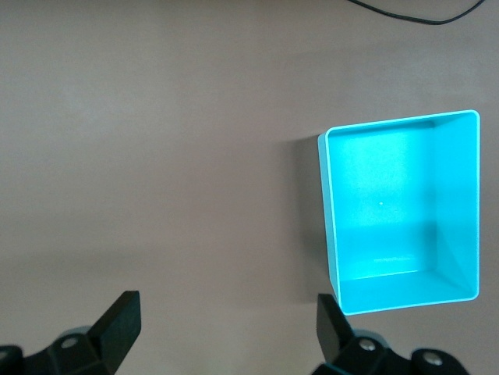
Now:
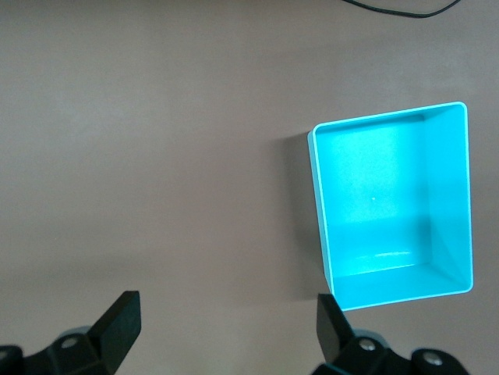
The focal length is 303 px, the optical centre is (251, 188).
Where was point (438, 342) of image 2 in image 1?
[440, 349]
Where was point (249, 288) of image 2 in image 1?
[254, 289]
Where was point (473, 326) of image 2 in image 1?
[476, 333]
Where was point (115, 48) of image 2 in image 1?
[128, 44]
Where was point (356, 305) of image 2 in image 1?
[361, 309]
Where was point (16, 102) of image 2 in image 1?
[26, 95]
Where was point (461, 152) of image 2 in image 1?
[472, 160]
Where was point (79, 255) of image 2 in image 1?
[83, 251]
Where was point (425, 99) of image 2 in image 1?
[436, 106]
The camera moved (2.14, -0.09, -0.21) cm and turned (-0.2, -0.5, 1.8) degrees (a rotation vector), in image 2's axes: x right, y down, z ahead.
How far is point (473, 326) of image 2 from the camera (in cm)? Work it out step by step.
In image 1: (476, 333)
Lens distortion: small
With the camera's turn undone = (476, 333) rotated by (0.2, 0.5, -1.8) degrees = (484, 325)
Parallax in x = 484 - 473 = 11 px
Pixels from centre = 484 - 251 = 233 px
Depth = (focal length × move right - pixels from centre × move ahead) / parallax = (303 × 2.14 - 233 × (-0.21)) / 11 = (648.42 - (-48.93)) / 11 = 697.35 / 11 = 63.4 cm
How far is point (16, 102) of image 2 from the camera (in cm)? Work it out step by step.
In image 1: (26, 95)
Lens distortion: small
With the camera's turn undone = (26, 95) rotated by (0.2, 0.5, -1.8) degrees = (27, 101)
Parallax in x = 27 - 16 = 11 px
Pixels from centre = 27 - 251 = -224 px
Depth = (focal length × move right - pixels from centre × move ahead) / parallax = (303 × 2.14 - (-224) × (-0.21)) / 11 = (648.42 - 47.04) / 11 = 601.38 / 11 = 54.7 cm
